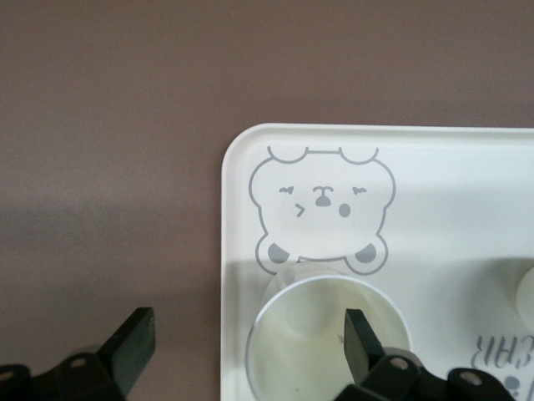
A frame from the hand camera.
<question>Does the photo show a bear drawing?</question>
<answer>Yes.</answer>
